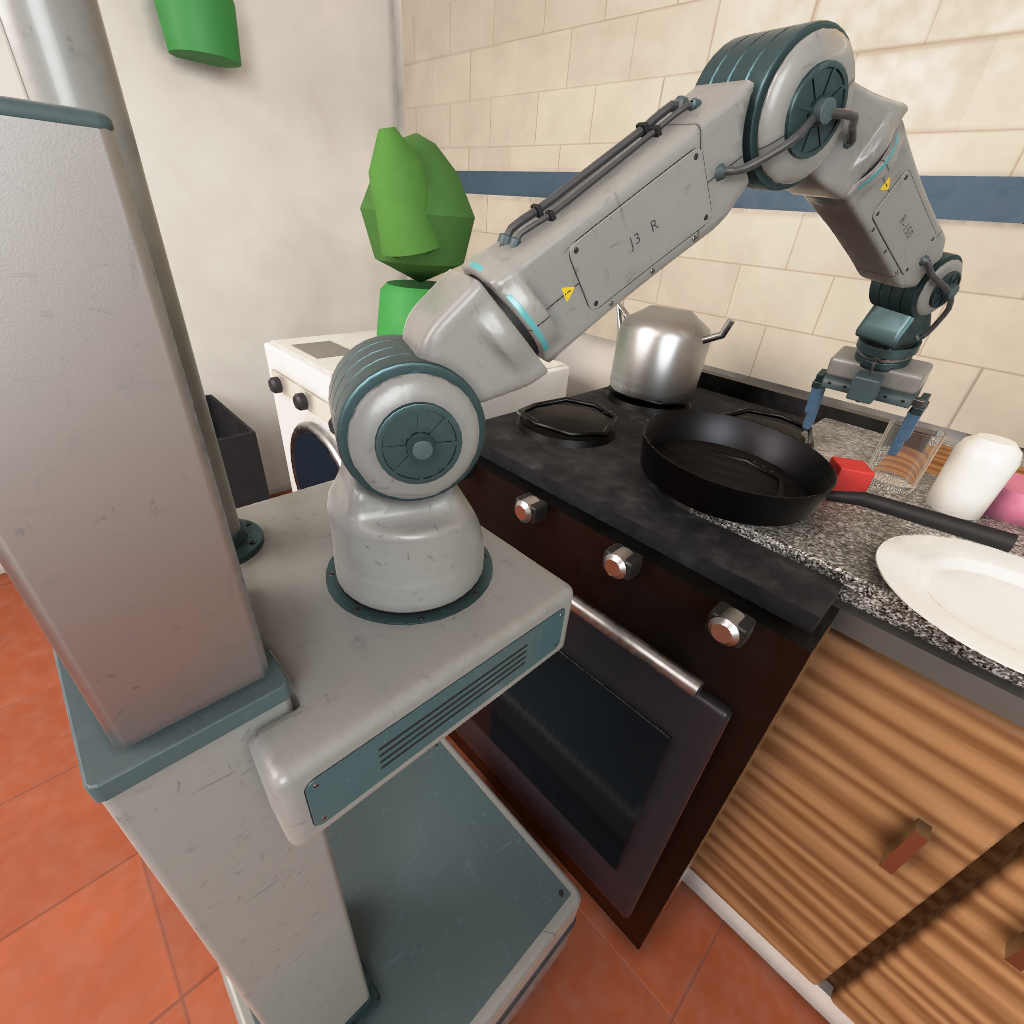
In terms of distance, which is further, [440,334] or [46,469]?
[440,334]

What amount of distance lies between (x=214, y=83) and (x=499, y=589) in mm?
2130

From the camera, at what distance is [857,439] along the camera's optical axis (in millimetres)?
972

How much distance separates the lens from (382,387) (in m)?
0.334

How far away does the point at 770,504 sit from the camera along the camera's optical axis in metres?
0.617

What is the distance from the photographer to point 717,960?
3.197 ft

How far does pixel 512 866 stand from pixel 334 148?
2458 millimetres

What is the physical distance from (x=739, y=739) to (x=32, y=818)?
153.3 centimetres

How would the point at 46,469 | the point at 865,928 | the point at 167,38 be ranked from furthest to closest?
the point at 167,38 → the point at 865,928 → the point at 46,469

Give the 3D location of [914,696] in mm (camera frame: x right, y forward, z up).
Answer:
(511, 607, -234)

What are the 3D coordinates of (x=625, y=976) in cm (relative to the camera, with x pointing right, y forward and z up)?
(22.4, 94.3, -91.6)

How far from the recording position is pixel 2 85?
1314 mm

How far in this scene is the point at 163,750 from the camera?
28.7 centimetres

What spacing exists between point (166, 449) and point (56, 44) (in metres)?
0.260

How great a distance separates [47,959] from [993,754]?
158.8 centimetres

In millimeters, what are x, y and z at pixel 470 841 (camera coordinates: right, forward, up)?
(-78, 901, -620)

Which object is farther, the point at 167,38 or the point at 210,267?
the point at 210,267

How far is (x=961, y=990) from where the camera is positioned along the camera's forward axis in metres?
0.687

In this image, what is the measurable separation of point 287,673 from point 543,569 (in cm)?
25.3

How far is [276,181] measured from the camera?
183.5 cm

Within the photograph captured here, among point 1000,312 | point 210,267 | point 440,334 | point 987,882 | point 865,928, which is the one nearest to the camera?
point 440,334

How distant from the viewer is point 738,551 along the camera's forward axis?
62.5 centimetres

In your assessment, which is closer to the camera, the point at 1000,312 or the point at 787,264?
the point at 1000,312
